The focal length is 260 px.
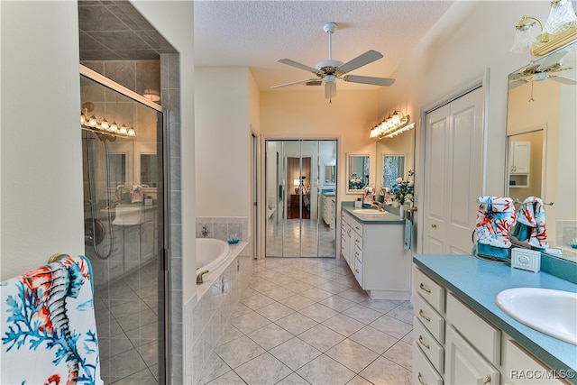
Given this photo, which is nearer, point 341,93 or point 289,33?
point 289,33

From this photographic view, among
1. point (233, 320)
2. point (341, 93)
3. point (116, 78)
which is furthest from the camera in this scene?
point (341, 93)

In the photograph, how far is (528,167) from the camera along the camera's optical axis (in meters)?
1.42

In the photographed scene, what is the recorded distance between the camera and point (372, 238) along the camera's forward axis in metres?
2.91

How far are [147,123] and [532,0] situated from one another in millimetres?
2213

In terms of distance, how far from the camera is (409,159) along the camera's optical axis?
309cm

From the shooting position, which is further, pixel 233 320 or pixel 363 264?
pixel 363 264

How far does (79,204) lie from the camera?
819 mm

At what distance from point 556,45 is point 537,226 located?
2.92 ft

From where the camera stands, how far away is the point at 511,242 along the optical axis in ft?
4.94

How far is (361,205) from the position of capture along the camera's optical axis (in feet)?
13.8

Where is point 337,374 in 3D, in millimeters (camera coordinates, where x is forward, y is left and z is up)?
(1794, -343, -1271)

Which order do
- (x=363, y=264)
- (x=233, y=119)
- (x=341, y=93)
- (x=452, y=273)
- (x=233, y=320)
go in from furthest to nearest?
(x=341, y=93) > (x=233, y=119) > (x=363, y=264) > (x=233, y=320) > (x=452, y=273)

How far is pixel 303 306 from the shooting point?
2.75m

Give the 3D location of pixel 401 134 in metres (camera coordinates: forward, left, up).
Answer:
(3.32, -1.46, 0.75)

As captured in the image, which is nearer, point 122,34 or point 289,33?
point 122,34

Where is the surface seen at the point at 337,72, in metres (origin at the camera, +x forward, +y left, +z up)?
(2.46, -0.47, 1.14)

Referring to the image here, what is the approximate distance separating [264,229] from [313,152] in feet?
5.12

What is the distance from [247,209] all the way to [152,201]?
2.00 metres

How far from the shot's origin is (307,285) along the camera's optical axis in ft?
10.8

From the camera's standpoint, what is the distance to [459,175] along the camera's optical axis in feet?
6.92

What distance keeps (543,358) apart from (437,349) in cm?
64

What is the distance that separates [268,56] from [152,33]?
2.09 m
